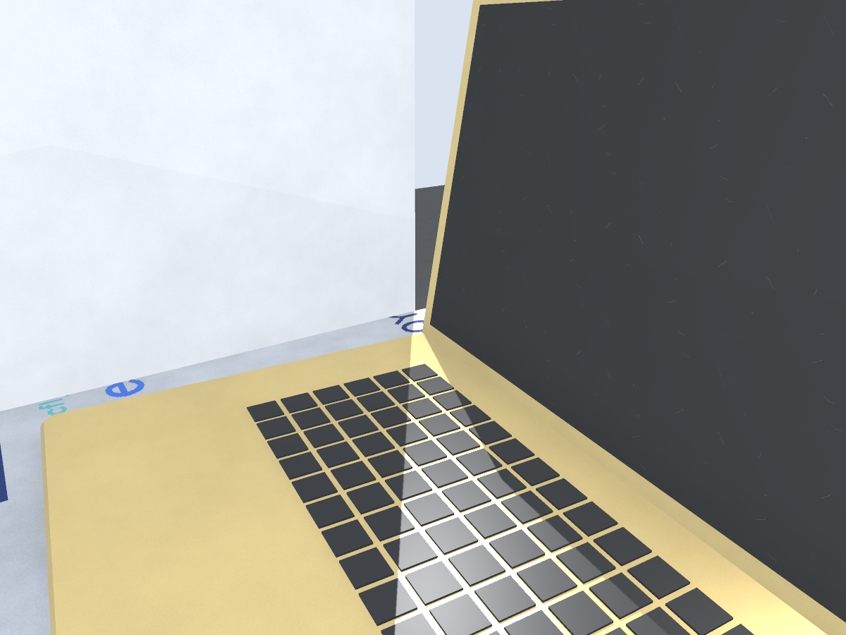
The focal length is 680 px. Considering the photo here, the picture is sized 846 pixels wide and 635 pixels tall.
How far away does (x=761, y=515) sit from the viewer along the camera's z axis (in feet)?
0.828

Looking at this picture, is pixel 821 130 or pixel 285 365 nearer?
pixel 821 130

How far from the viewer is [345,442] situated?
13.40 inches

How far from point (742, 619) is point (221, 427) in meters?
0.250

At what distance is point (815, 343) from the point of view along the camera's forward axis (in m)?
0.233

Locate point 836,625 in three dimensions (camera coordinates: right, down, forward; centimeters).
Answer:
(14.0, 10.4, 23.0)

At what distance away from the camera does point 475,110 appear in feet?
1.325

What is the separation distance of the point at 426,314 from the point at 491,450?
0.148 meters

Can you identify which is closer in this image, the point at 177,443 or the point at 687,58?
the point at 687,58

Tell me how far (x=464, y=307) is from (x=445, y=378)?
1.85 inches

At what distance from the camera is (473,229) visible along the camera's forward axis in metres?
0.410

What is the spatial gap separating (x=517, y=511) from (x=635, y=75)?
7.71 inches

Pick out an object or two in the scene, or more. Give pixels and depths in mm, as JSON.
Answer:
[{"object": "laptop", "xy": [540, 377], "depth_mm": 360}]

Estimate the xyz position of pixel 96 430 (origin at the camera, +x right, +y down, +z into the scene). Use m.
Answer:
(-0.169, 0.058, 0.352)

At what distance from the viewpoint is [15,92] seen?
0.381m

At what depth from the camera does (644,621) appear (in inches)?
9.34

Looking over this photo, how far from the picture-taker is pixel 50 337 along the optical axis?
43.3cm

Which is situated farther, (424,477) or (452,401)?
(452,401)
